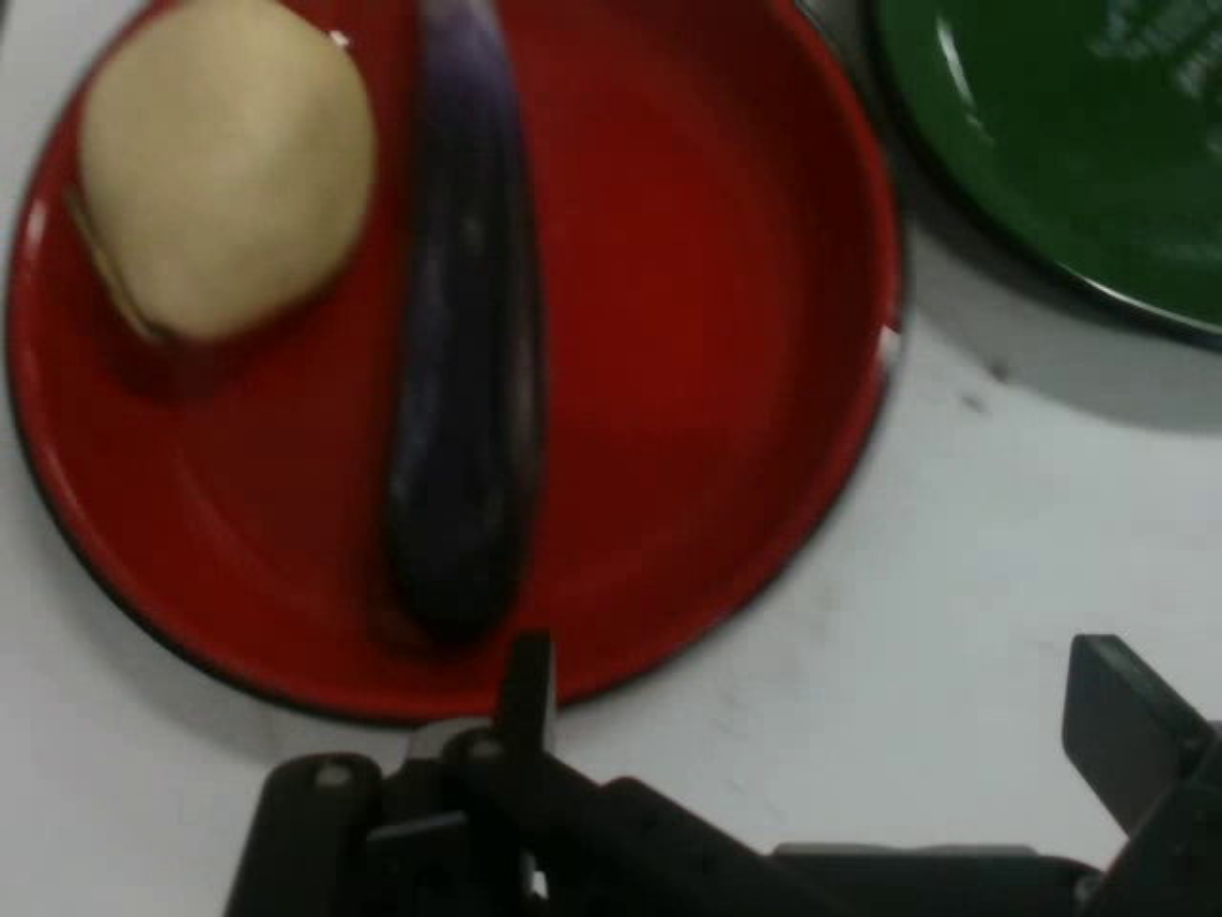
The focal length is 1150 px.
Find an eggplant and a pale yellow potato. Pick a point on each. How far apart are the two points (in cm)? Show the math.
Eggplant: at (463, 325), depth ≈ 30.3 cm
Pale yellow potato: at (226, 161), depth ≈ 28.5 cm
Difference in the image plane ≈ 6.7 cm
Depth difference = 30.3 − 28.5 = 1.8 cm
Straight-line distance = √(difference in the image plane² + depth difference²) = √(6.7² + 1.8²) = 6.9 cm
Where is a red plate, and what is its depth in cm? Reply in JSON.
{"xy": [736, 287], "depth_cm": 33.0}
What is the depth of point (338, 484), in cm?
32.8
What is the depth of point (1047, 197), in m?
0.324
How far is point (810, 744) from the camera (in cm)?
30.3
